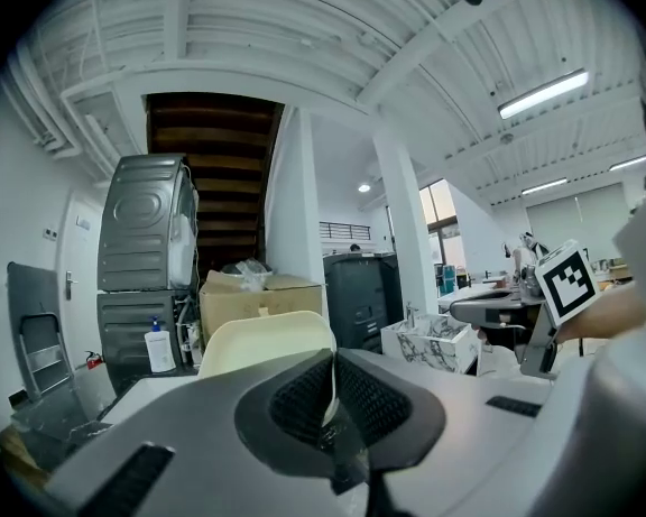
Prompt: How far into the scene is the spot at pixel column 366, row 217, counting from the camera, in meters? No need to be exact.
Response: 6.03 meters

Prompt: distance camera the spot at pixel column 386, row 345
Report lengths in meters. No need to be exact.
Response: 0.89 meters

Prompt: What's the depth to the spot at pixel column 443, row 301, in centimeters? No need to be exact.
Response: 149 centimeters

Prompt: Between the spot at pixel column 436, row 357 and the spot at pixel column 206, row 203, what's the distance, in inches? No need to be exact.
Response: 101 inches

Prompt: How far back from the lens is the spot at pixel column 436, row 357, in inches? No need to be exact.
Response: 24 inches

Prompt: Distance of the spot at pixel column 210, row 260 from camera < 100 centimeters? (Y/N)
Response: N

